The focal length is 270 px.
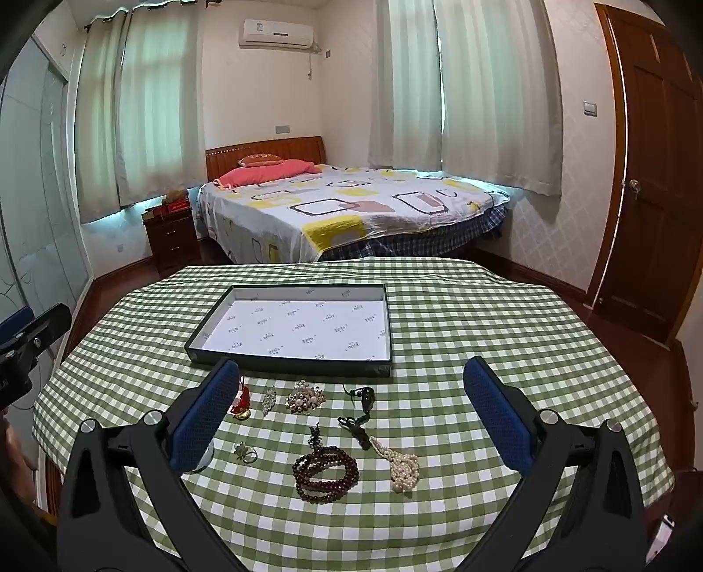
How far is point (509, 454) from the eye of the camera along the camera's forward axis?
0.208ft

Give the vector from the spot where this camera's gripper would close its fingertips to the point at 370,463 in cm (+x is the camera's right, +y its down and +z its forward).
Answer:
(2.0, 16.4, 12.2)

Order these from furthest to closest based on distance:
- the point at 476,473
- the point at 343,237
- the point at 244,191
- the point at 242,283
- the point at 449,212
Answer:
the point at 244,191, the point at 449,212, the point at 343,237, the point at 242,283, the point at 476,473

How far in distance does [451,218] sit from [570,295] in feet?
3.52

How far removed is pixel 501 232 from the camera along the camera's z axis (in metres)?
1.68

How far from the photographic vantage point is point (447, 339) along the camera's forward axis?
43.2 cm

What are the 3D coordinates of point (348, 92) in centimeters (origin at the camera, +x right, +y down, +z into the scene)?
(-3.0, -200.5, 234.3)

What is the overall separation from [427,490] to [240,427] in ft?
0.78

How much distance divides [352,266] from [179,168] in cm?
230.6

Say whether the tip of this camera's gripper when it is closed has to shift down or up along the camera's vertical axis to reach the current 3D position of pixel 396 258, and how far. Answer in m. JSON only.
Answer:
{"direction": "up", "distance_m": 0.103}

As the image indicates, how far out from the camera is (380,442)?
0.28 metres

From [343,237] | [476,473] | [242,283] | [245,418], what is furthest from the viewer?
[343,237]

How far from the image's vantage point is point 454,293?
0.56 meters

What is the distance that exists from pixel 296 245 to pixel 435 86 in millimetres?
1737

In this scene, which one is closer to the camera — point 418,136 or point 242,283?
point 242,283

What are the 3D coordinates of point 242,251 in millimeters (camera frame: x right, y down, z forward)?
(-565, -166, 1321)

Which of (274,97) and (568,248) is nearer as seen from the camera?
(568,248)

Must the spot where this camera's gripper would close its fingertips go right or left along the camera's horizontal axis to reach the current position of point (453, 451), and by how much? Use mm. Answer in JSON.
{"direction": "right", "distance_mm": 117}

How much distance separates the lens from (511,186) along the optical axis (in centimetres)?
144.9

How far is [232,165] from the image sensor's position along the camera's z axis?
7.702ft

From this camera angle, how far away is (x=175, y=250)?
6.572ft

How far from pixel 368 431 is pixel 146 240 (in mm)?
2752

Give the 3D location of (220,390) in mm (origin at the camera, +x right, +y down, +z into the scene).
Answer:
(-46, 38, 82)

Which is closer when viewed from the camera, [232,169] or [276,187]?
[276,187]

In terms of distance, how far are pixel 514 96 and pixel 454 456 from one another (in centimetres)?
186.4

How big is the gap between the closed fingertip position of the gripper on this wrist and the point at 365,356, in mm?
289

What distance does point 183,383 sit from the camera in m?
0.35
